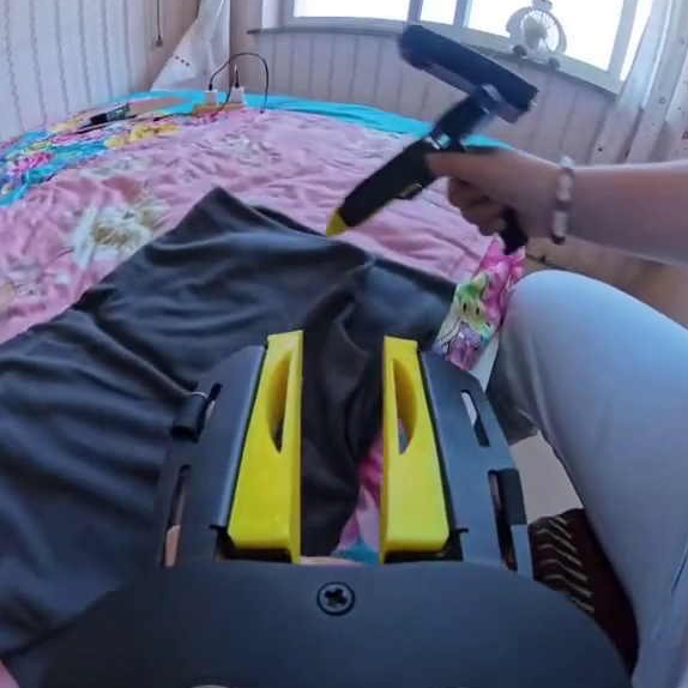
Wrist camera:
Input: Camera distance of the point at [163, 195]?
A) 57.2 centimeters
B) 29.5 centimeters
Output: A) 57.2 centimeters
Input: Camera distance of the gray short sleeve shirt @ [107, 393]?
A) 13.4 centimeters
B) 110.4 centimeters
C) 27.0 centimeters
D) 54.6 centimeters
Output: C) 27.0 centimeters
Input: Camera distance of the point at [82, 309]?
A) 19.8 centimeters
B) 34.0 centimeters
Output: B) 34.0 centimeters
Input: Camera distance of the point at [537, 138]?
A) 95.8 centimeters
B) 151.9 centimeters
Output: B) 151.9 centimeters
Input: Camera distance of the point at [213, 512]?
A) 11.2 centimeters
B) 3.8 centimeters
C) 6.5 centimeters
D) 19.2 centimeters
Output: C) 6.5 centimeters
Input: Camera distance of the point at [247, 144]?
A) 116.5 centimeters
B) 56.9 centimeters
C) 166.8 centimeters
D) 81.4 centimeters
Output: D) 81.4 centimeters
